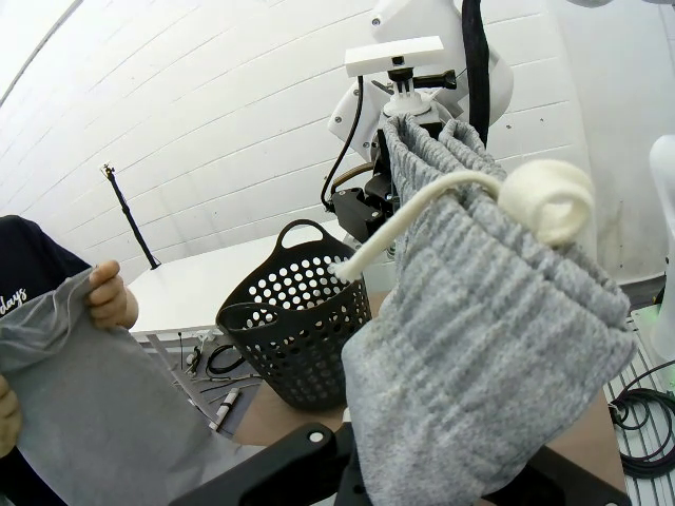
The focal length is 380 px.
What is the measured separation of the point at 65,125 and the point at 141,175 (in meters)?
0.775

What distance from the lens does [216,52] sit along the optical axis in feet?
5.292

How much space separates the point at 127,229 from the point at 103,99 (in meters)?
0.898

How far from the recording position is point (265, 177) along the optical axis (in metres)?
1.879

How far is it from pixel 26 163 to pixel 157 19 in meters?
1.837

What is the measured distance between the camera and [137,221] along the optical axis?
228.4cm

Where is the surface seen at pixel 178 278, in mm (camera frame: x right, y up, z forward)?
(-647, -84, 1475)

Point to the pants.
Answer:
[476, 347]

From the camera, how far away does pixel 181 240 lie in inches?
88.14

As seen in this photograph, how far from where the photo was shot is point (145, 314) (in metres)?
1.261

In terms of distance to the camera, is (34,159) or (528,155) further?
(34,159)

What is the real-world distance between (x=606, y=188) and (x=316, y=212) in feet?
4.695

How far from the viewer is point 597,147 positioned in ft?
4.543

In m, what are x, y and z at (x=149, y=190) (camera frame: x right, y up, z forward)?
(-1.148, 0.418, 2.125)

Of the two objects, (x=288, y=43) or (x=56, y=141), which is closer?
(x=288, y=43)

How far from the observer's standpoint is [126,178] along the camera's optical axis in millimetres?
2133

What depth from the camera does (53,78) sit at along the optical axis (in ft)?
6.107
